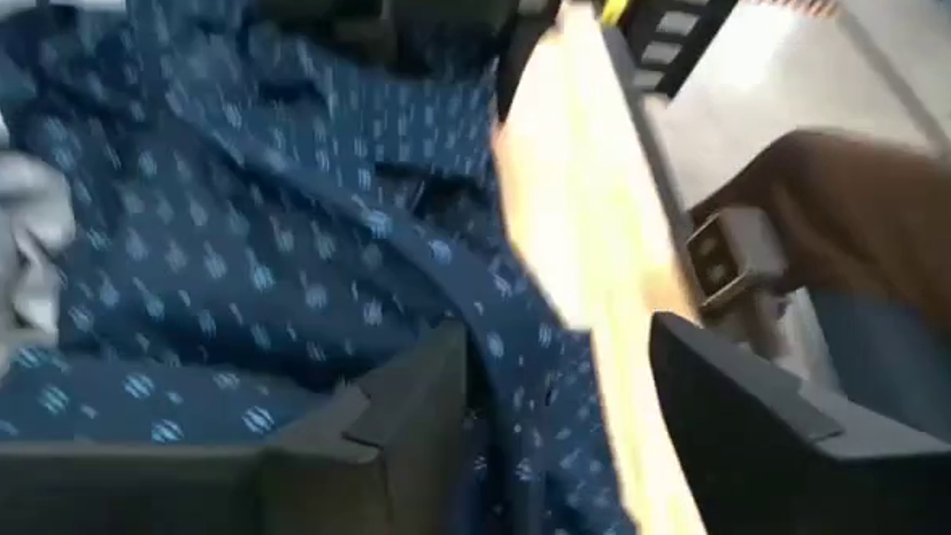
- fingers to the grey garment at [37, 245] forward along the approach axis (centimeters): 8.3
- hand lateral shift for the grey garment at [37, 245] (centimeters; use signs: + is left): 18.8
